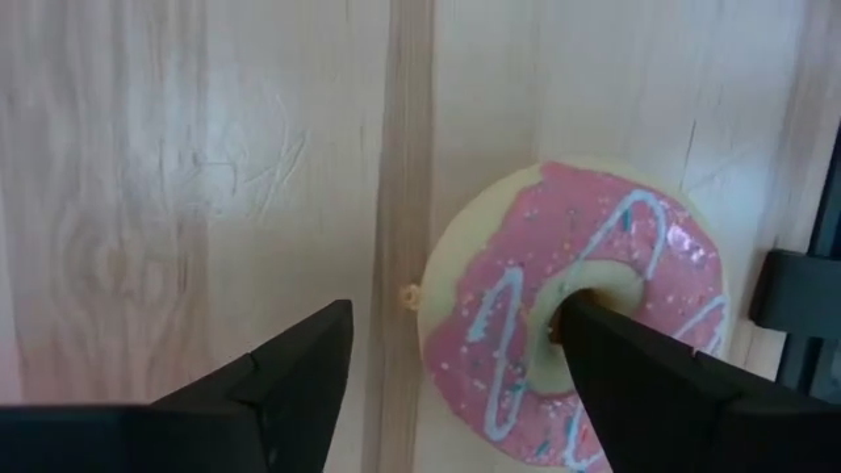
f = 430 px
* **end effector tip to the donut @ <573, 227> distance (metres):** 0.04
